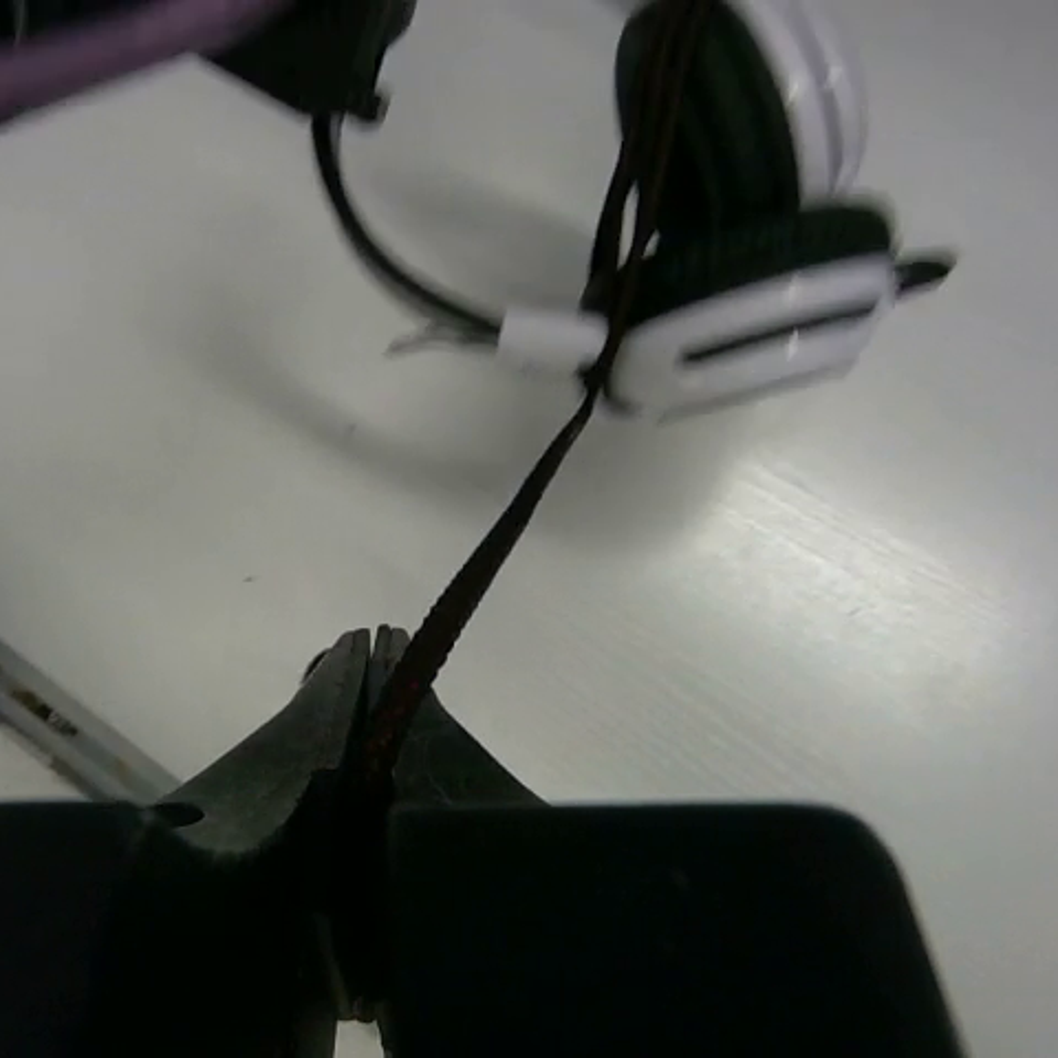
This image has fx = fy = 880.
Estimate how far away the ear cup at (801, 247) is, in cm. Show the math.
Real size ≈ 7.8 cm
Opposite edges: (641, 282), (891, 228)
Size in the image = sqrt((891 - 641)^2 + (282 - 228)^2) = 256 px
Depth = focal length * real size / size in the image = 880 * 7.8 / 256 = 26.8 cm
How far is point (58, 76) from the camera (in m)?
0.15
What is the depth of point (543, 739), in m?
0.40
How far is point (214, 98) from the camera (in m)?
0.48
